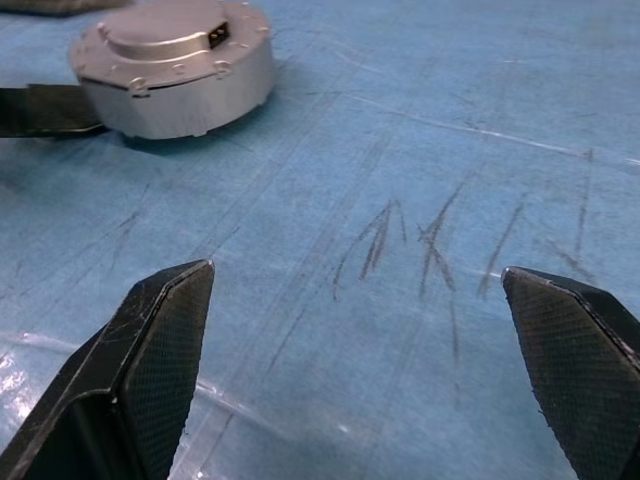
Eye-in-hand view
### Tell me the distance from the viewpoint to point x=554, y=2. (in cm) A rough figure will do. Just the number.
27

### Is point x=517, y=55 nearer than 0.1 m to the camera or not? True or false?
false

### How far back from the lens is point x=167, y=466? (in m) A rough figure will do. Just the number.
0.07

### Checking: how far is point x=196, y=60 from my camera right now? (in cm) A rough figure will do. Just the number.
18

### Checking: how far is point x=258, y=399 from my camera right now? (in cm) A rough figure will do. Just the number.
12

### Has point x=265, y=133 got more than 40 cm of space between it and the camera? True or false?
false

